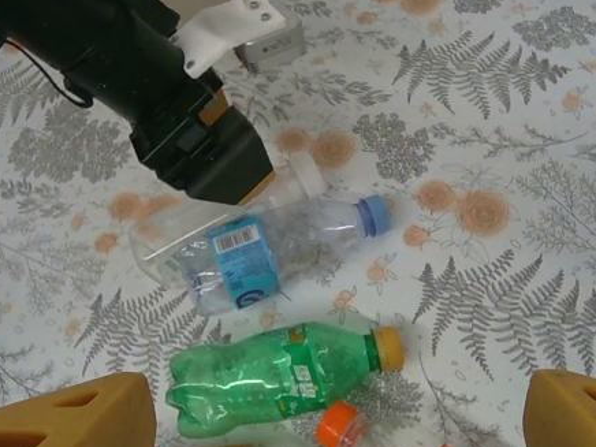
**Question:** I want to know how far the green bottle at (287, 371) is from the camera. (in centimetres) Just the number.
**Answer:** 35.8

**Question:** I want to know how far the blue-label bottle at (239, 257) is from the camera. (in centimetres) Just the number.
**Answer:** 38.7

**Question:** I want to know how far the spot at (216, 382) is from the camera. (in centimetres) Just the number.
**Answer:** 36.6

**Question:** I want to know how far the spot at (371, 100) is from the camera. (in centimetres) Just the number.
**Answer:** 50.3

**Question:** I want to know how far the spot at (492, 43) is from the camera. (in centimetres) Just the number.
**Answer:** 49.2

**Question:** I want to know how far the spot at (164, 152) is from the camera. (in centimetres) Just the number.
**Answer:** 32.8

